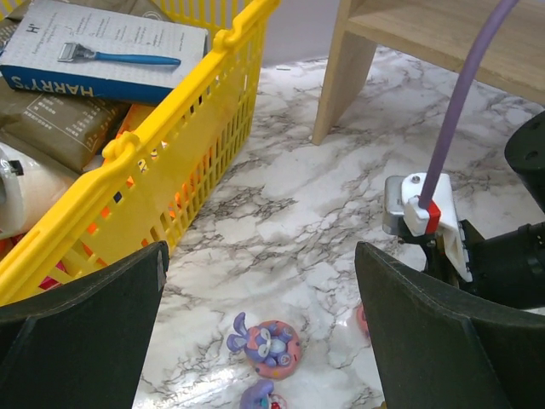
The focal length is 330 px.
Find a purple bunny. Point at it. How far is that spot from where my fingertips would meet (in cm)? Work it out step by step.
Where the fingertips would meet: at (260, 250), depth ≈ 14.9 cm
Purple bunny: at (266, 347), depth ≈ 35.0 cm
Forward = object depth - fingertip depth = 35.0 - 14.9 = 20.1 cm
Right of the fingertips ≈ -0.3 cm
Down from the fingertips ≈ 12.7 cm
Straight-line distance = √(forward² + right² + down²) = √(20.1² + (-0.3)² + 12.7²) = 23.8 cm
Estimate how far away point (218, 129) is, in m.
0.404
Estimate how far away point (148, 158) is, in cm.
27.7
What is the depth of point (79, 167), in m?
0.362
